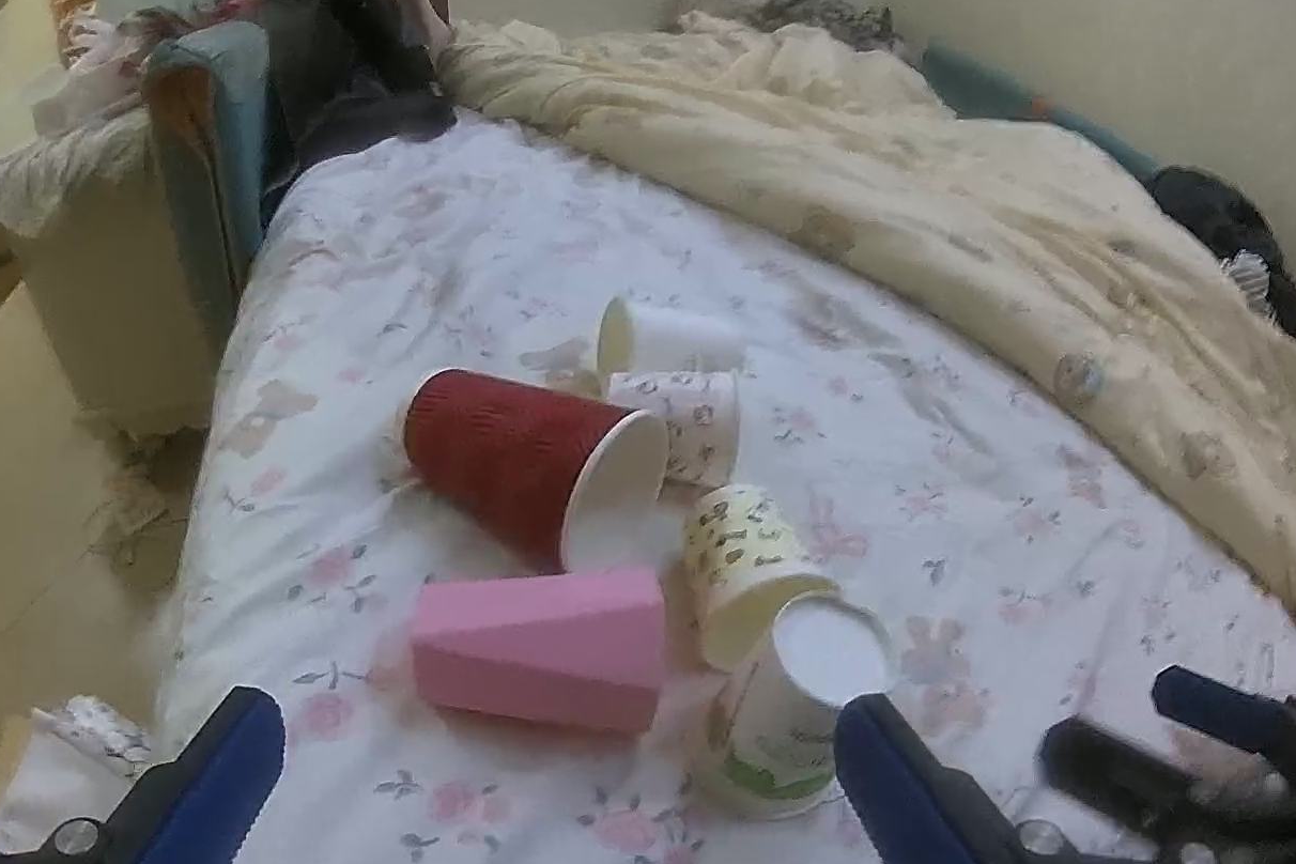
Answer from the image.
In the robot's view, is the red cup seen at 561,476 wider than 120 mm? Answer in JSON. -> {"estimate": false}
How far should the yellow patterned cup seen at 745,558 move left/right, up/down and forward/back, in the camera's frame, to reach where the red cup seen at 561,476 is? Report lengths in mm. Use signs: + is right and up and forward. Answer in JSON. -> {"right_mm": -79, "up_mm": 35, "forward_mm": 4}
